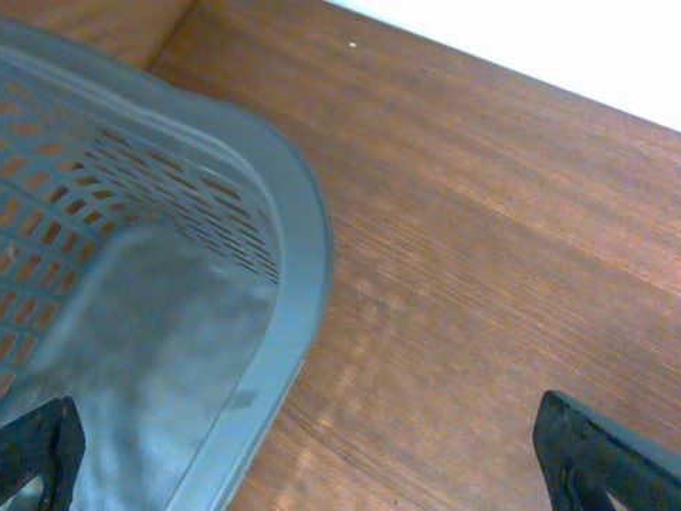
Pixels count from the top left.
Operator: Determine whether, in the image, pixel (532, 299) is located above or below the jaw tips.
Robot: Above
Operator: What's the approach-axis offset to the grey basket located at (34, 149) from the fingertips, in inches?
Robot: 10.2 in
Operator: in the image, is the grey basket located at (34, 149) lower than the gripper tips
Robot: No
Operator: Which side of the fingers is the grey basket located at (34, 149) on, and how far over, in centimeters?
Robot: Left 20.1 cm
